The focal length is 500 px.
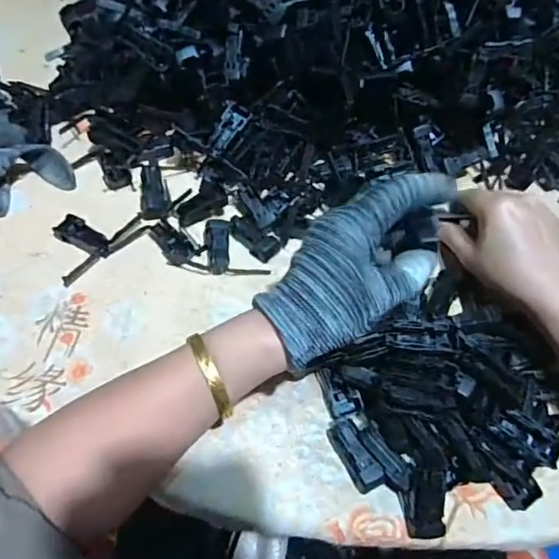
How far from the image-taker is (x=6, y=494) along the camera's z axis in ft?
0.833

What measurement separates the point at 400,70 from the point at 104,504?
39.2 centimetres

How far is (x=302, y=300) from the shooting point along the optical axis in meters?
0.278

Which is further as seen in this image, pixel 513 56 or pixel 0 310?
pixel 513 56

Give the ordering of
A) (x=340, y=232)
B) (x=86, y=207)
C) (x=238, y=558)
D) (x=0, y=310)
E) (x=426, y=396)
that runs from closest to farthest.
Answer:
(x=340, y=232)
(x=426, y=396)
(x=0, y=310)
(x=86, y=207)
(x=238, y=558)

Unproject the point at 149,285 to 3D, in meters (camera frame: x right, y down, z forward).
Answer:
(-0.104, 0.005, 0.398)

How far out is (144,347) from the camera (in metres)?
0.368

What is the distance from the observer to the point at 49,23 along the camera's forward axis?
580mm

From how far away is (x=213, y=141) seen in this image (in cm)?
43.1

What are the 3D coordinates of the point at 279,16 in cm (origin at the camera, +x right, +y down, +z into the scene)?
(0.0, -21.5, 40.5)

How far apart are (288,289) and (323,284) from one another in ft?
0.073

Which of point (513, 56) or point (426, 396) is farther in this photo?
point (513, 56)

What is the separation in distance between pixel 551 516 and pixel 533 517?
14mm

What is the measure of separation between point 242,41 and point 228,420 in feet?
1.029

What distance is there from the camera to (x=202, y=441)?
0.333 metres

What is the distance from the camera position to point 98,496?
0.268 metres

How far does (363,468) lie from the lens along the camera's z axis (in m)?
0.323

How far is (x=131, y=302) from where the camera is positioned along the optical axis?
388 mm

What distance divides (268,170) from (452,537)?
0.313 m

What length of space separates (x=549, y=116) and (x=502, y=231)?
244mm

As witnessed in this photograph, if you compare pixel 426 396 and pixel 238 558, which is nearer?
pixel 426 396

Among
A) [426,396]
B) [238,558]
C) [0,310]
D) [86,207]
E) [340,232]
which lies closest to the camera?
[340,232]

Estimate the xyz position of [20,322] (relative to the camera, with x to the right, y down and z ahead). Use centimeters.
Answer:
(-19.5, 3.2, 37.2)
